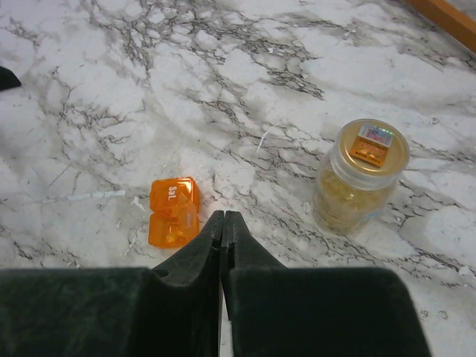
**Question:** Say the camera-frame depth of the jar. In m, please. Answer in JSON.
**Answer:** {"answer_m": 0.152}

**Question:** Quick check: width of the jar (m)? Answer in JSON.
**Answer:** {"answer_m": 0.046}

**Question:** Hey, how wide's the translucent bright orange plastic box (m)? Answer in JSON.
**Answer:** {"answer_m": 0.039}

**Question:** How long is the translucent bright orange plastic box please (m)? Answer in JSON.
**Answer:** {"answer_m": 0.058}

